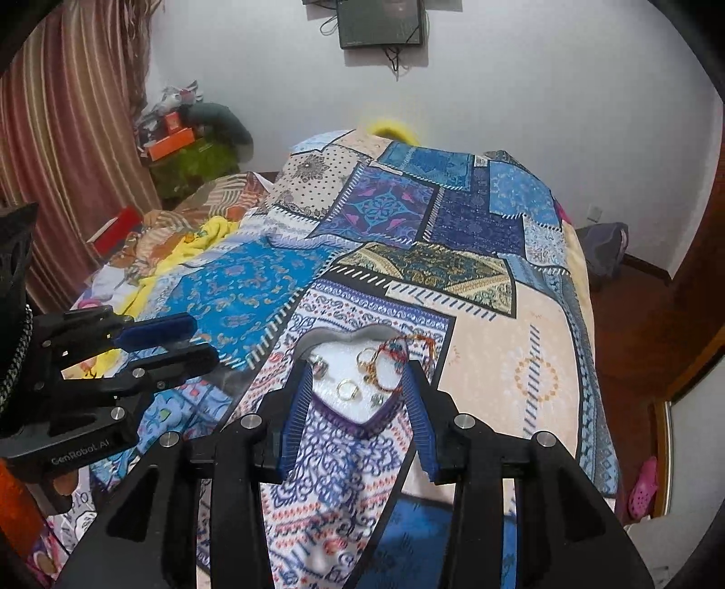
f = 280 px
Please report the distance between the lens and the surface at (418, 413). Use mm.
87 millimetres.
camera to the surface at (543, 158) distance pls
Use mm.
1030 millimetres.
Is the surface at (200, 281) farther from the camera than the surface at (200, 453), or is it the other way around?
The surface at (200, 281).
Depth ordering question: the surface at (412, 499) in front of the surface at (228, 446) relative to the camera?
No.
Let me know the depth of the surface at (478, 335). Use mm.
280 millimetres.
